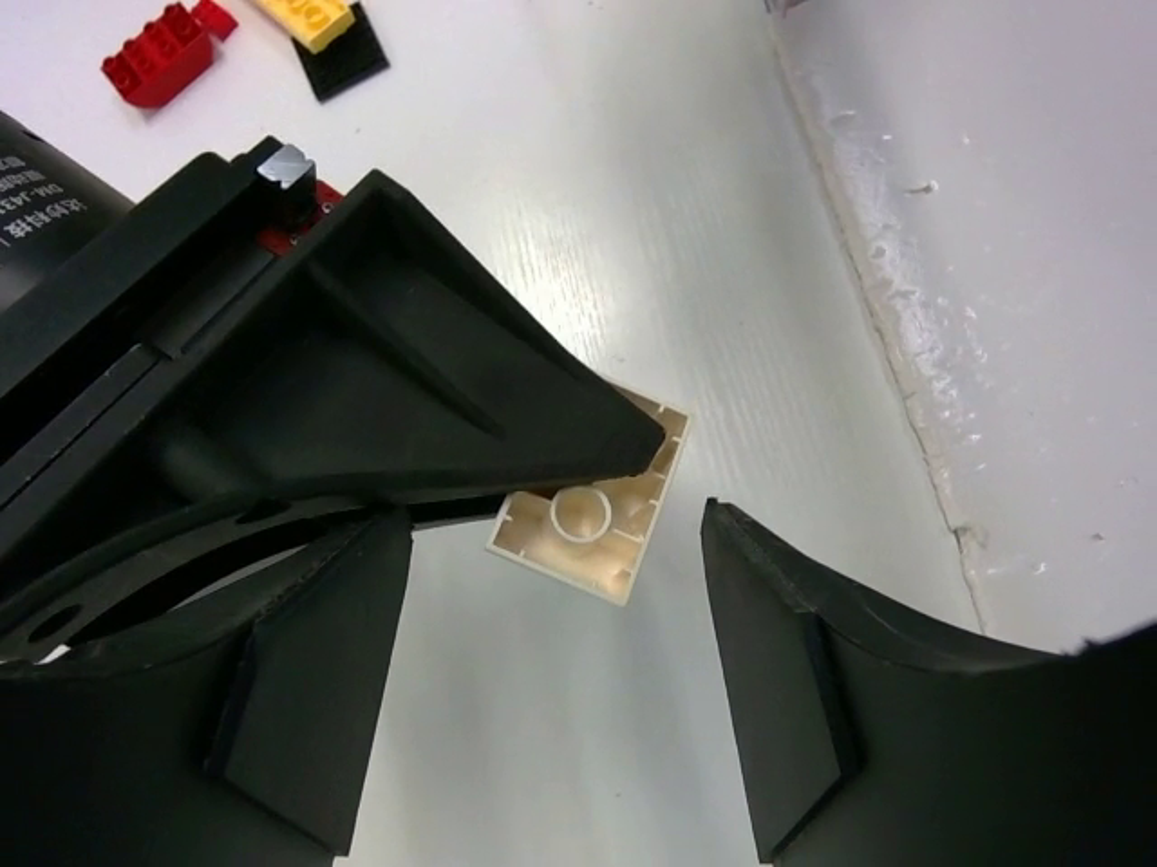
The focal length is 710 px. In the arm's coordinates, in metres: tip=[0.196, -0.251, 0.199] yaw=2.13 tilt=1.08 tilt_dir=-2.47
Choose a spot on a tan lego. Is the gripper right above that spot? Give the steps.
Tan lego: pixel (583, 528)
Where the gripper would land: (553, 522)
Offset right in the picture ≈ 0.006 m
Offset up in the picture ≈ -0.001 m
Picture right, in the arm's axes = (cos(yaw), sin(yaw)) = (cos(2.13), sin(2.13)) = (-0.531, 0.848)
Picture up, in the arm's axes = (-sin(yaw), cos(yaw)) = (-0.848, -0.531)
Move = offset right · picture right + offset up · picture up = 0.006 · (-0.531, 0.848) + (-0.001) · (-0.848, -0.531) = (-0.002, 0.006) m
Target = tip + move = (0.196, -0.251) + (-0.002, 0.006) = (0.194, -0.245) m
Length of the move = √((-0.002)² + 0.006²) = 0.006 m
Lined up (within 0.02 m)? 0.006 < 0.02, so yes
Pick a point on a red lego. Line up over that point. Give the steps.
Red lego: pixel (165, 51)
Where the gripper would land: (553, 522)
Offset right in the picture ≈ -0.274 m
Offset up in the picture ≈ 0.292 m
Picture right, in the arm's axes = (cos(yaw), sin(yaw)) = (cos(2.13), sin(2.13)) = (-0.531, 0.848)
Picture up, in the arm's axes = (-sin(yaw), cos(yaw)) = (-0.848, -0.531)
Move = offset right · picture right + offset up · picture up = -0.274 · (-0.531, 0.848) + 0.292 · (-0.848, -0.531) = (-0.102, -0.387) m
Target = tip + move = (0.196, -0.251) + (-0.102, -0.387) = (0.094, -0.638) m
Length of the move = √((-0.102)² + (-0.387)²) = 0.400 m
Lined up to begin with (within 0.02 m)? 0.400 ≥ 0.02, so no
